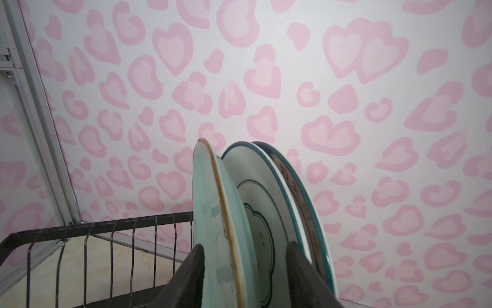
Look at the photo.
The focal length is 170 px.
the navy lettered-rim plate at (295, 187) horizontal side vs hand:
right
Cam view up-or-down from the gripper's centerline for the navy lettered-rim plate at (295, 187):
up
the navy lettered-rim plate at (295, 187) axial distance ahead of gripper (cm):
2.7
